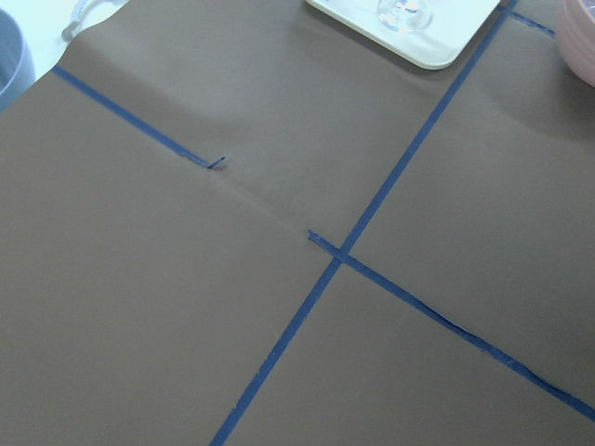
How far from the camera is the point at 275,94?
1.622 ft

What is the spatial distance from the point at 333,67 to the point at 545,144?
0.254 meters

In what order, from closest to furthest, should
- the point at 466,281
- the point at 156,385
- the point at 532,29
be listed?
1. the point at 156,385
2. the point at 466,281
3. the point at 532,29

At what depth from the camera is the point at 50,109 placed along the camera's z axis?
18.81 inches

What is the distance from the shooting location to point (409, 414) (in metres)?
0.370

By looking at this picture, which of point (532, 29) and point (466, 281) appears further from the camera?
point (532, 29)

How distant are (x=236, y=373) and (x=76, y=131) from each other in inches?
12.22

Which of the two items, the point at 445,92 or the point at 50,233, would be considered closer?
the point at 50,233

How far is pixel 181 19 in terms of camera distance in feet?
1.747

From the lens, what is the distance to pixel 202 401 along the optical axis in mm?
370

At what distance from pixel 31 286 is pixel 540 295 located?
1.581 ft

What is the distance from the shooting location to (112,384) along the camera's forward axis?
0.373m

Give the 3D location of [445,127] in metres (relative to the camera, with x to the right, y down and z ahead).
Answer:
(0.165, -0.109, 0.484)

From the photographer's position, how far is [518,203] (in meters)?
0.450

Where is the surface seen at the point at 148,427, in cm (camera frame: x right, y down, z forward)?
(-12.5, 16.9, 36.1)

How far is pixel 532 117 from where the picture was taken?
492 millimetres

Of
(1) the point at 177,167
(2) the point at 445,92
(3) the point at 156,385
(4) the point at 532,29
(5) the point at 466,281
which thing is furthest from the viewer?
(4) the point at 532,29

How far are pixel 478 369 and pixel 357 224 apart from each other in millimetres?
172

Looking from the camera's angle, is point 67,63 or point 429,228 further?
point 67,63

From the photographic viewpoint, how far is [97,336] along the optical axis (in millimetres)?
388

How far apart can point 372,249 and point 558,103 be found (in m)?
0.292

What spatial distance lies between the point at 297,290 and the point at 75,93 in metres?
0.335

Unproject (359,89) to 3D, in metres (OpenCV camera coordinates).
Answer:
(0.071, -0.157, 0.500)
